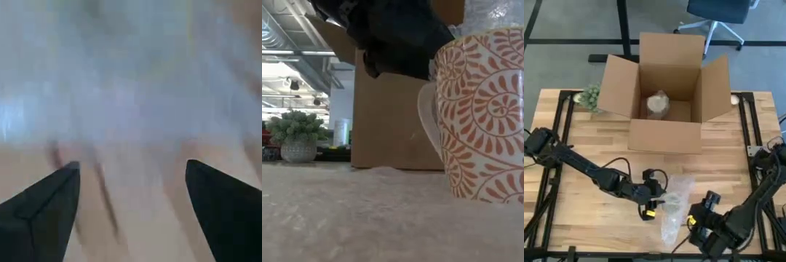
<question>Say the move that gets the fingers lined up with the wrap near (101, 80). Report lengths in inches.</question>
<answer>left 1.0, up 0.8</answer>
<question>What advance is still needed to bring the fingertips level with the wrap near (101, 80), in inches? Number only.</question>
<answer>5.7</answer>
